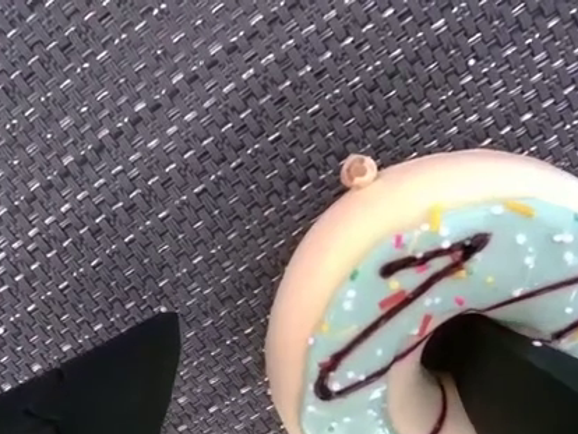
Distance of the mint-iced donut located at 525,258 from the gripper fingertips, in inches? 2
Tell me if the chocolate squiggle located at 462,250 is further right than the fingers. Yes
